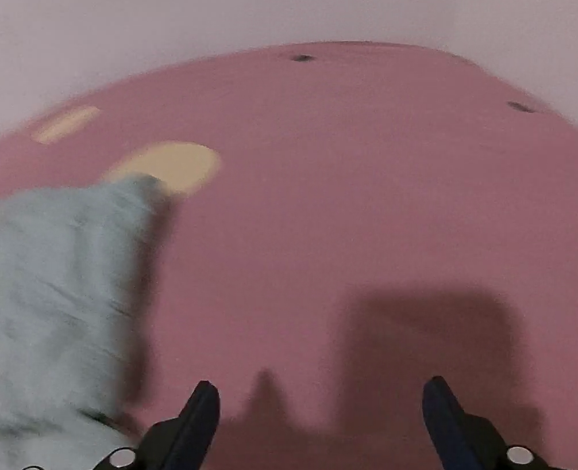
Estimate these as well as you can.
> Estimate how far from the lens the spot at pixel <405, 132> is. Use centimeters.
Around 32.4 cm.
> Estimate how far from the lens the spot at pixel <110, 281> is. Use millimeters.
The spot at pixel <110, 281> sits about 165 mm away.
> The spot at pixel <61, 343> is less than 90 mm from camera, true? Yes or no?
no
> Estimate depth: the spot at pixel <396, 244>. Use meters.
It's roughly 0.208 m from the lens.
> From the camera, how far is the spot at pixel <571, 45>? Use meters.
0.409 m or so.
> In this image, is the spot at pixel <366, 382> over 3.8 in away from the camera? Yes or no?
yes
